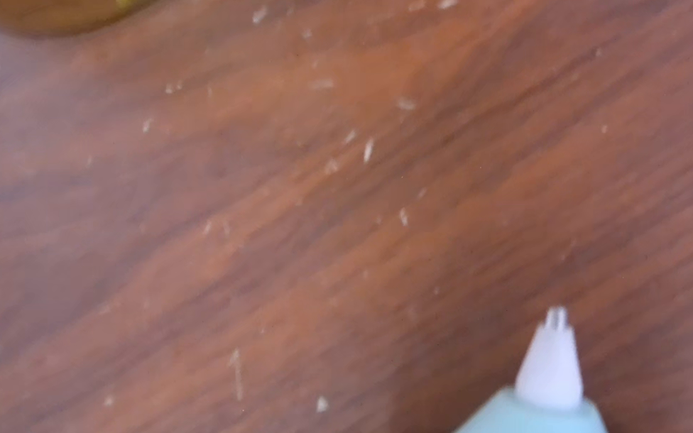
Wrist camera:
Prompt: Roughly how far is the spot at 464,277 from the spot at 277,343 in the actual scene?
Response: ~4.6 cm

Prompt: Is it the case that the spot at 464,277 lies farther from the camera than the spot at 267,167?
Response: No

Prompt: What's the camera depth reading for the spot at 411,404?
Response: ~10.6 cm

Prompt: How much distance separates the camera from the spot at 277,343?
Response: ~12.0 cm

Prompt: Is the spot at 527,177 less than 5.6 cm away from where the picture was taken?
Response: No

Prompt: Estimate the distance between the camera and the spot at 59,194.
Response: ~15.1 cm

